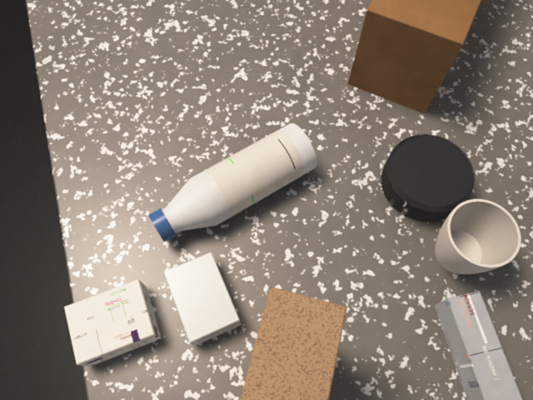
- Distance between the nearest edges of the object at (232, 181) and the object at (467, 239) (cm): 13.1
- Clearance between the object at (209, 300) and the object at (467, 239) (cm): 19.1
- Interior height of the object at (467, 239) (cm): 5.4
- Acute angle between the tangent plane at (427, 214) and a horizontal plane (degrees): 88
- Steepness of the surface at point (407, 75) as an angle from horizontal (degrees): 90
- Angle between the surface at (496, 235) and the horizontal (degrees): 81
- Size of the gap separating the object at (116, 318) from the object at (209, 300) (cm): 2.2
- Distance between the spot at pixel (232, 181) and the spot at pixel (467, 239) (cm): 23.5
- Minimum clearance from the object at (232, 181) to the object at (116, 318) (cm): 4.1
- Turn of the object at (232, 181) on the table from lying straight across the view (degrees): 32
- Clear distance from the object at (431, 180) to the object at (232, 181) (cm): 6.9
